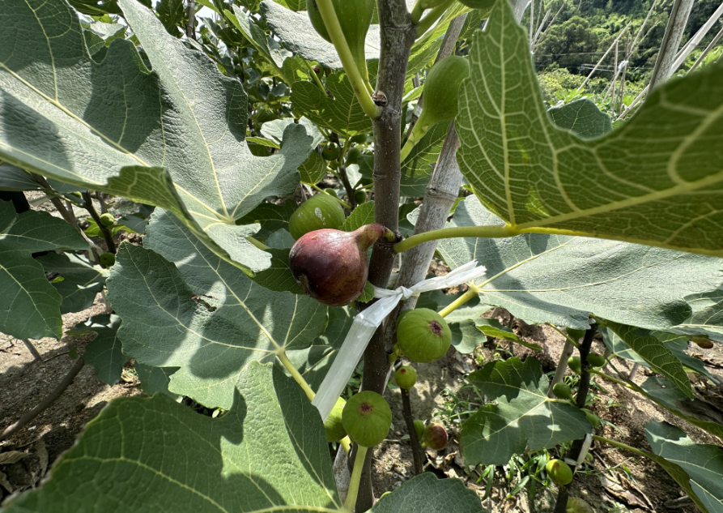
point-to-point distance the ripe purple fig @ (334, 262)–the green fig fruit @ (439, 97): 13.5 cm
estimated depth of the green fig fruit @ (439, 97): 30.4 cm
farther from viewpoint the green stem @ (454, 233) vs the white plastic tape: The white plastic tape
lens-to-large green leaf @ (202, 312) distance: 39.0 cm
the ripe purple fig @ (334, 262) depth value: 25.7 cm
